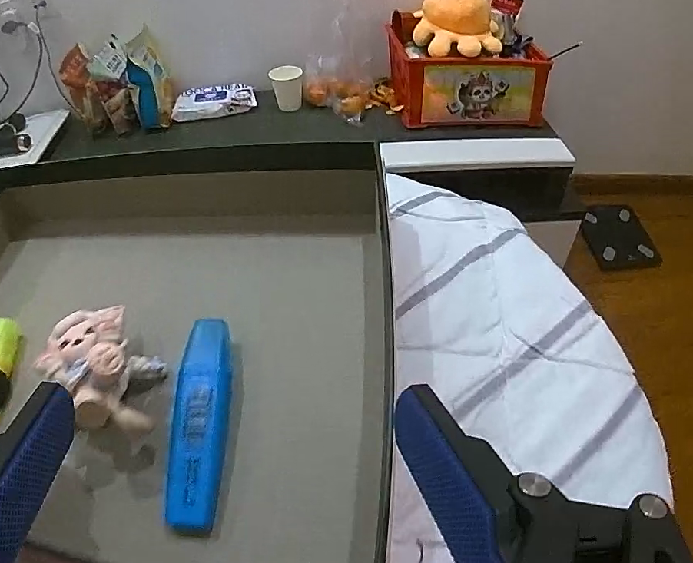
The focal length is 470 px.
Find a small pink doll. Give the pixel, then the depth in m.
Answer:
(94, 362), 0.170 m

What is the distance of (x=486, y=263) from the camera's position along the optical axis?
0.916ft

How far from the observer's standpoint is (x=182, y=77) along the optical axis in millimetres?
1030

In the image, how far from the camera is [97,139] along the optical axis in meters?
0.982

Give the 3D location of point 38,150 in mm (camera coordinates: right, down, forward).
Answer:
(-707, -314, 910)

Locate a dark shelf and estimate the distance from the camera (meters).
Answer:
[209, 131], 0.971 meters

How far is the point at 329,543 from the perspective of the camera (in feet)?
0.584

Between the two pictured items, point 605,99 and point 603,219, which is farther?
point 603,219

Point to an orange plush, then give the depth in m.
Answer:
(455, 16), 0.819 m

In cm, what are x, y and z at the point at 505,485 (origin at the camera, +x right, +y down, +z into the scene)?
(3.2, 3.8, 8.1)

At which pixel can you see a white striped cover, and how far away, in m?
[508,322], 0.251 m

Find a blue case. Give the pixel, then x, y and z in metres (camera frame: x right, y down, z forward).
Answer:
[198,422], at (-0.063, 0.063, 0.196)

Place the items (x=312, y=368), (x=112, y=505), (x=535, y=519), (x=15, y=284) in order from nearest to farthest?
(x=535, y=519)
(x=112, y=505)
(x=312, y=368)
(x=15, y=284)

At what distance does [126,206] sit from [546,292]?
27.4cm

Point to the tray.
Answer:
[383,354]

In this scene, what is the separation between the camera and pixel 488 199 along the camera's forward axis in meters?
0.953

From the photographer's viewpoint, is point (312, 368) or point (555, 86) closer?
point (312, 368)

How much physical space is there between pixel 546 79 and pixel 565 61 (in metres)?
0.300

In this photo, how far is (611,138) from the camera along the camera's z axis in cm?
127.3

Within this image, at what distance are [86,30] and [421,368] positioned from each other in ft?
3.682

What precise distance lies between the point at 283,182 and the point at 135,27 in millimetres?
932

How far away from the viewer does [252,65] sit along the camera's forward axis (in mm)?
1034

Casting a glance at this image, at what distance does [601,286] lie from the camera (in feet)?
3.899
